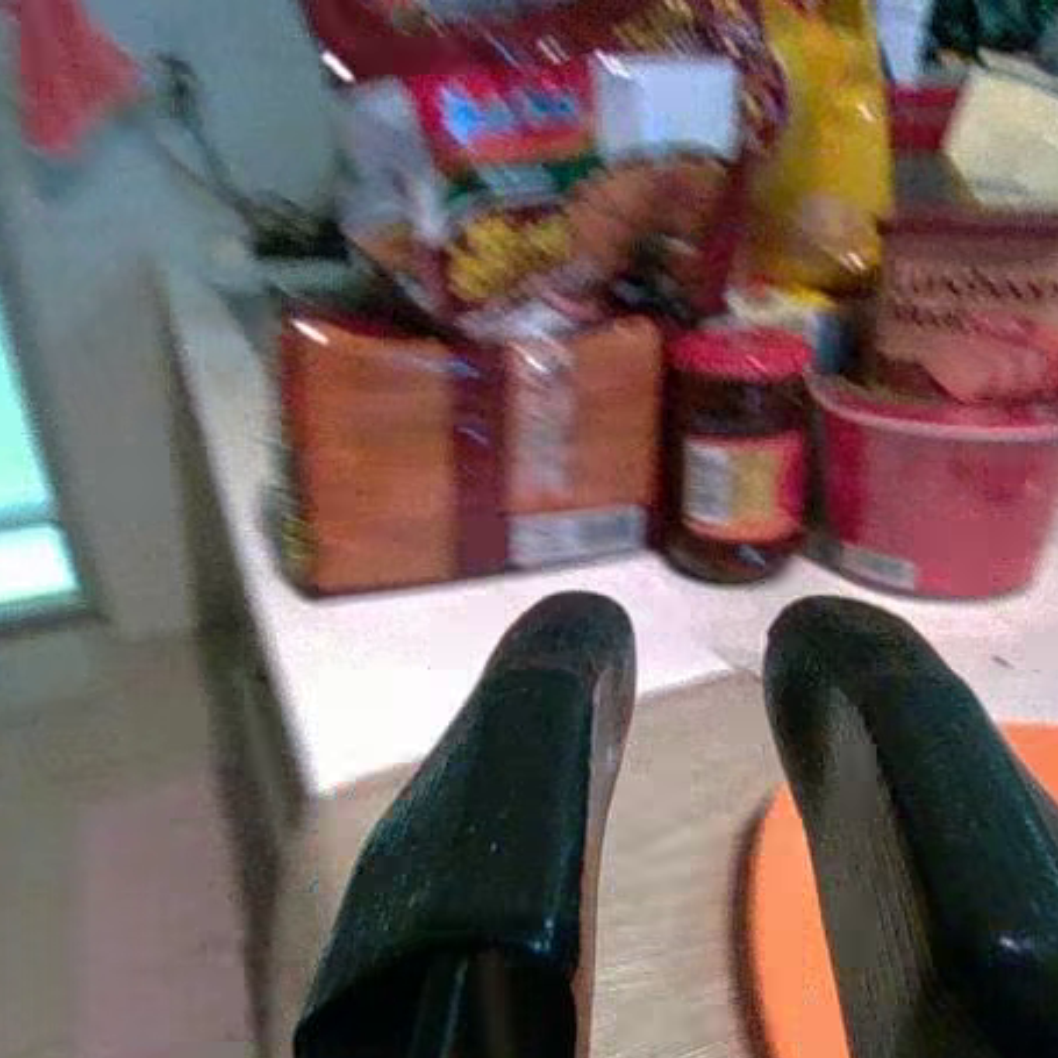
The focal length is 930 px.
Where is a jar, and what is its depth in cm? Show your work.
Location: (738, 377)
Opposite edges: (735, 582), (741, 331)
Size in pixels = √((741 - 735)² + (582 - 331)²) = 251 px
Physical size ≈ 11.5 cm
Depth = focal length · physical size / size in pixels = 930 · 11.5 / 251 = 42.6 cm
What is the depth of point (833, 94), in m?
0.437
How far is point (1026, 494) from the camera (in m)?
0.401
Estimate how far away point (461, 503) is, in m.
0.420
